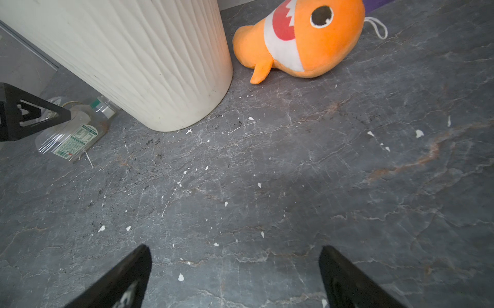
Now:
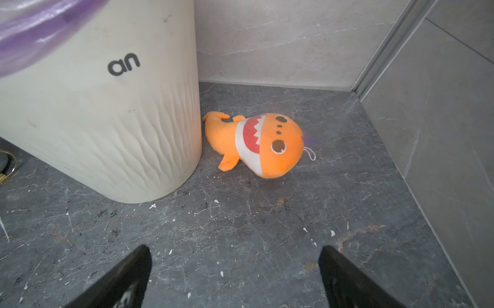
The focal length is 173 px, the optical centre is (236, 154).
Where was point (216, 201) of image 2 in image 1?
[250, 118]
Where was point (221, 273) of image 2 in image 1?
[259, 184]
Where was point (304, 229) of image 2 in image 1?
[369, 133]
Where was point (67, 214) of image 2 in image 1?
[125, 146]
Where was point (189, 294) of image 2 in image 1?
[226, 203]
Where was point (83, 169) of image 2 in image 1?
[106, 73]
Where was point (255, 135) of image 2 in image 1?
[288, 14]
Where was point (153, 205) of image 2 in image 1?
[189, 131]
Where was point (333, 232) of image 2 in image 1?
[419, 132]
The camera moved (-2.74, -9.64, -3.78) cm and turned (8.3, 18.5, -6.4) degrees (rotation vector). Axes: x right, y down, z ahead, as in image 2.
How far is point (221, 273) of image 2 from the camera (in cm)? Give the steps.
Same point in image 1: (259, 184)
Lens distortion: small, but non-square pixels can throw off triangulation
Estimated depth ~ 25.7 cm
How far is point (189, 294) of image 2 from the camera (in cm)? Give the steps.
Same point in image 1: (226, 203)
Lens distortion: small, but non-square pixels can throw off triangulation
Estimated depth ~ 24.2 cm
